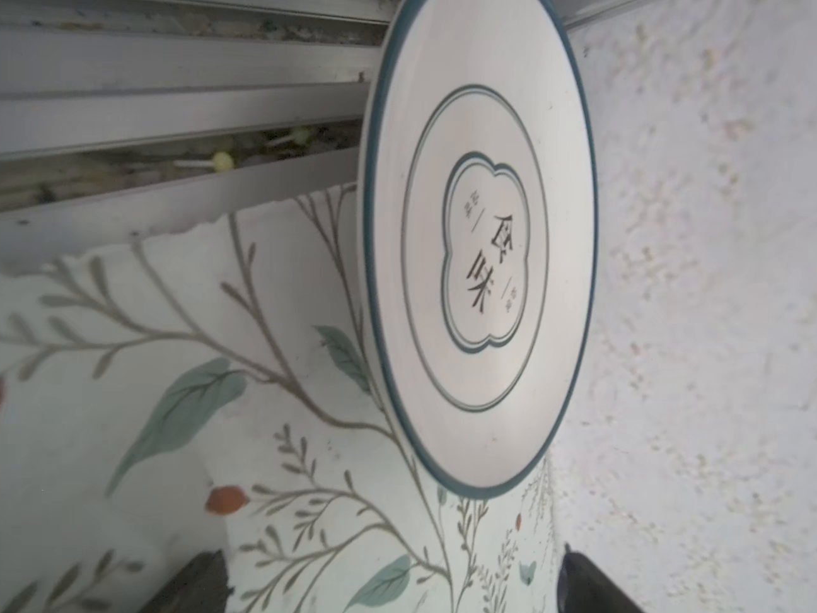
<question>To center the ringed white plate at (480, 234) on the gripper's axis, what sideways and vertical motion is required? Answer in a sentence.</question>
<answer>The alignment correction needed for the ringed white plate at (480, 234) in the gripper frame is 39 mm right and 45 mm up.</answer>
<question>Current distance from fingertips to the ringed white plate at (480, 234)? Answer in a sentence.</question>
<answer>The ringed white plate at (480, 234) lies roughly 124 mm from the fingertips.</answer>
